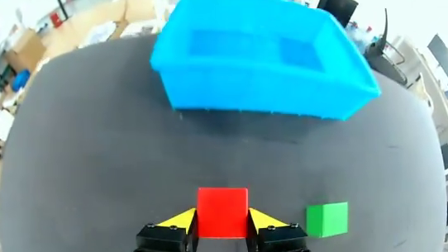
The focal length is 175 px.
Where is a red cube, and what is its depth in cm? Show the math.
Position in the image: (222, 211)
Edge pixels: (196, 212), (247, 212)
Size in pixels = 247 − 196 = 51 px
Real size ≈ 3.4 cm
Depth = focal length × real size ÷ size in pixels = 175 × 3.4 ÷ 51 = 11.7 cm
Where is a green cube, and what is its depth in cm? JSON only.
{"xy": [328, 220], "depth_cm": 11.9}
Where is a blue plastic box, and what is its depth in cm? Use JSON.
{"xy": [256, 95], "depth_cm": 15.8}
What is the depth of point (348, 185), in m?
0.161
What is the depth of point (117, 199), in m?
0.144
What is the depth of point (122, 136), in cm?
16.8
